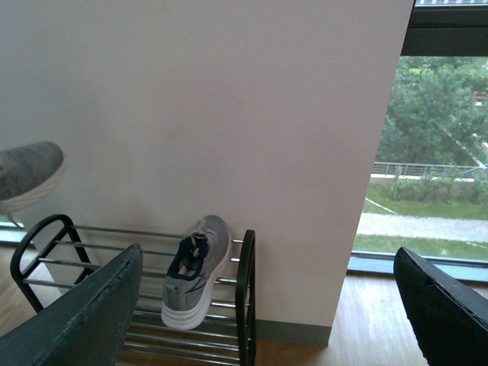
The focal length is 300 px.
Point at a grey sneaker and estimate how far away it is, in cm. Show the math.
Pixel: (202, 255)
Edge pixels: (171, 327), (218, 217)
Apparent size = √((218 - 171)² + (327 - 217)²) = 120 px
True size ≈ 23.1 cm
Depth = focal length · true size / apparent size = 300 · 23.1 / 120 = 57.8 cm
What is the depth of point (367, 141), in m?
0.550
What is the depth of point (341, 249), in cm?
68.6
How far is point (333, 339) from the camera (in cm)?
92.9
